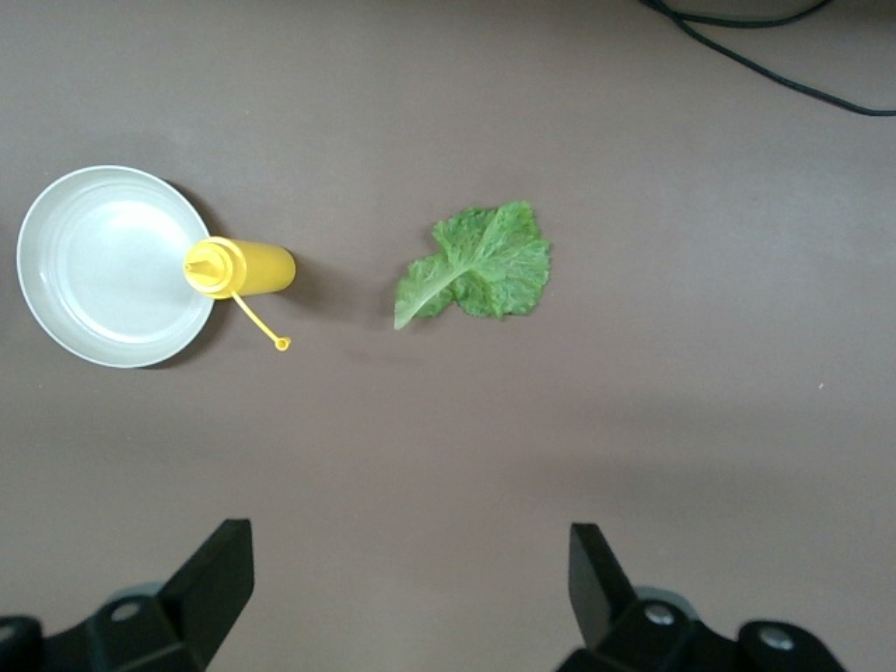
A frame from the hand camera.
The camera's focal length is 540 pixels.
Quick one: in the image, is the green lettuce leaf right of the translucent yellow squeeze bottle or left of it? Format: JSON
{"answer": "right"}
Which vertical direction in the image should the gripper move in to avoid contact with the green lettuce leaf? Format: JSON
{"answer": "down"}
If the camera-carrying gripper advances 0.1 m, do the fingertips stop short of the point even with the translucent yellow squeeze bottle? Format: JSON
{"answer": true}
